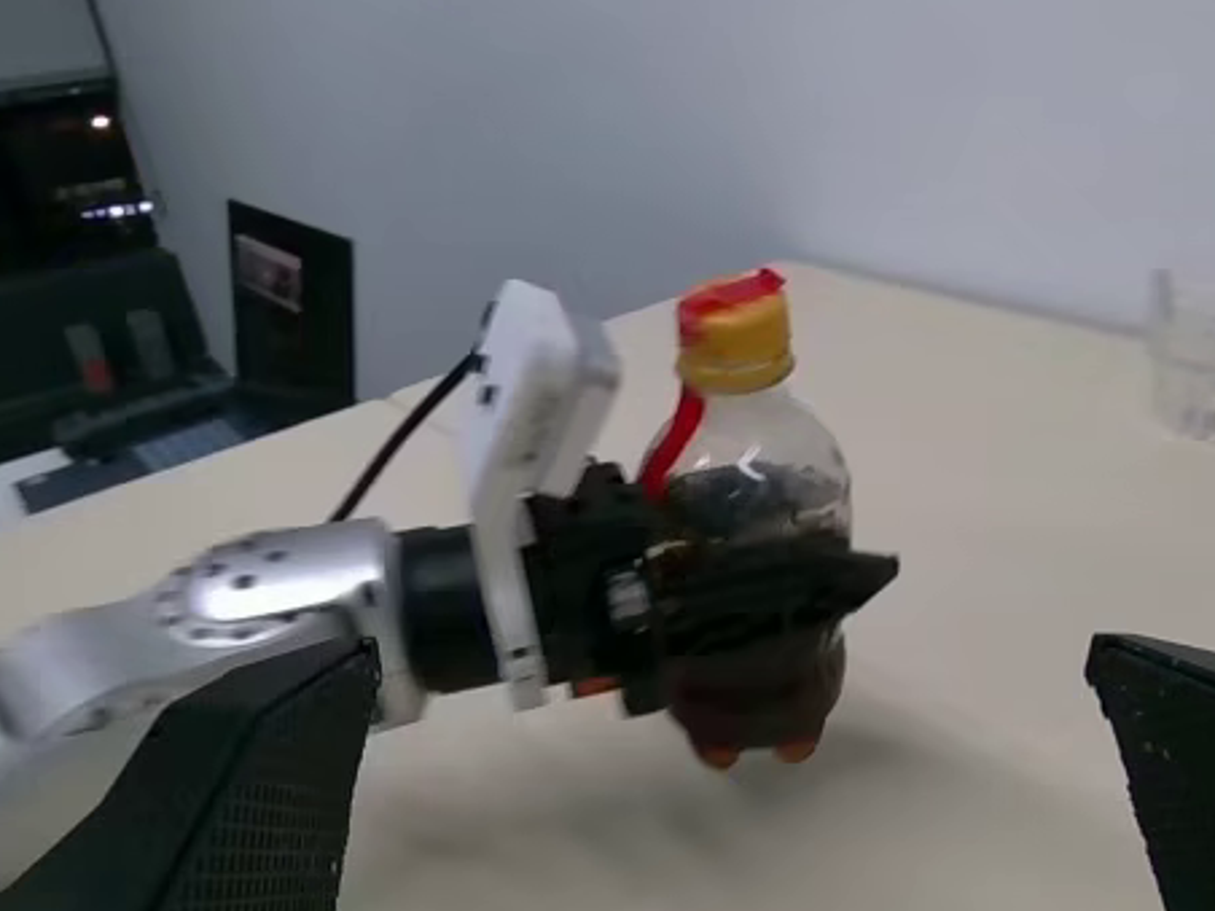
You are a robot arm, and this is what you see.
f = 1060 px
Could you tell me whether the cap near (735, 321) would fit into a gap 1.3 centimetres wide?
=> Nope
